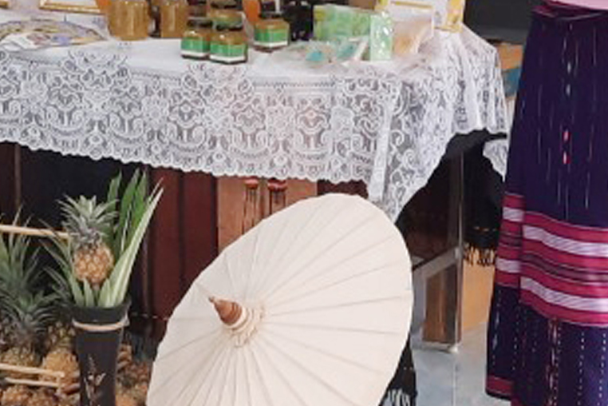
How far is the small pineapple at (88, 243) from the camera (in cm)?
371.5
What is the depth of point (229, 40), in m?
4.109
